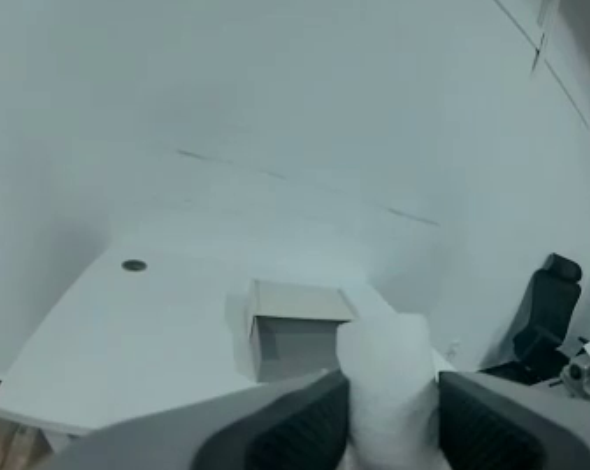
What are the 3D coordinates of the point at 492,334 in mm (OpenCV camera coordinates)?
(1362, 733, 1449)

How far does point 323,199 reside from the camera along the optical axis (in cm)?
89.6

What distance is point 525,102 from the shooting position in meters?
0.933

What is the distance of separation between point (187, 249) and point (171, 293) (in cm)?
22.8

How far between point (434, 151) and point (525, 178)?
2.369ft

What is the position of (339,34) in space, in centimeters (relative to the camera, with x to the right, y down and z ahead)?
(9.8, -64.1, 73.5)

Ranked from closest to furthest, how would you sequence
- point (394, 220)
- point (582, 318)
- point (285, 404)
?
point (285, 404) → point (394, 220) → point (582, 318)

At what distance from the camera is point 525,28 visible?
2.626ft

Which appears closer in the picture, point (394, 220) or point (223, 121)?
point (223, 121)

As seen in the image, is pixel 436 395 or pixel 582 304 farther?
pixel 582 304

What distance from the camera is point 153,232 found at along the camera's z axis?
0.820m

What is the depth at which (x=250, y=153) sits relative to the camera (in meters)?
0.809

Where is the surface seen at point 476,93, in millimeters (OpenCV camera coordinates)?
(727, -636, 875)

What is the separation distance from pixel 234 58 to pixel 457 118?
2.789 ft

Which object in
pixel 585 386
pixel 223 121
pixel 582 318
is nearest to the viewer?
pixel 585 386

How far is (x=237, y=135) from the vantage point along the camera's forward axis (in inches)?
30.98

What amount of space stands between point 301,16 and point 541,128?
4.533 ft

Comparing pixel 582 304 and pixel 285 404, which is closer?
pixel 285 404

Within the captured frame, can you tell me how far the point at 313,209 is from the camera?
903 mm

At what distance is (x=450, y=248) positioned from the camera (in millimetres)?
1093

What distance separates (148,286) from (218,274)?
204mm

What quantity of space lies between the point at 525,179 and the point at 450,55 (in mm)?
844

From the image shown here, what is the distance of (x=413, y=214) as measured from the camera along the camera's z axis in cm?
99.2
